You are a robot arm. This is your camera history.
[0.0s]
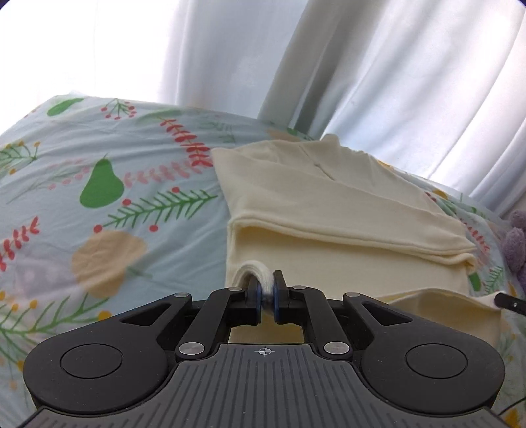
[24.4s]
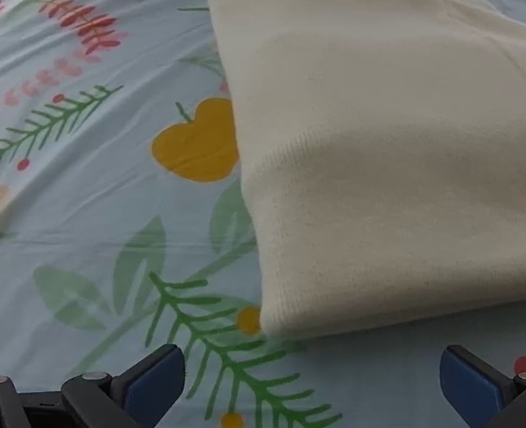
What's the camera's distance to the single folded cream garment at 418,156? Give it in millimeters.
195mm
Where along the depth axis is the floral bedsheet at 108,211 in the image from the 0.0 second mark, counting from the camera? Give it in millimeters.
233mm
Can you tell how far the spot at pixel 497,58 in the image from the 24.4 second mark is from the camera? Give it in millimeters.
230mm
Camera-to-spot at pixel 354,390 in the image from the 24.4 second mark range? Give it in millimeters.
184mm
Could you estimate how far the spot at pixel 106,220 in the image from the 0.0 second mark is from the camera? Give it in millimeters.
224mm
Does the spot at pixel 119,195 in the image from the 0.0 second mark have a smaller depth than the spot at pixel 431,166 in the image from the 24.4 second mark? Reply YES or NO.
NO
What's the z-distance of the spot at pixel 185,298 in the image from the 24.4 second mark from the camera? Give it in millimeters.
215mm
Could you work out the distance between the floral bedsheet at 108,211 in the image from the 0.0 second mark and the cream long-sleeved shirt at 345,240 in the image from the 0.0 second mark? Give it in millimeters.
270mm
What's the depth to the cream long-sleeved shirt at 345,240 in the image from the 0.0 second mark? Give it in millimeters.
274mm
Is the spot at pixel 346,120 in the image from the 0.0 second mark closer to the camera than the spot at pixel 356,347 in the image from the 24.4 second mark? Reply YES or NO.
NO
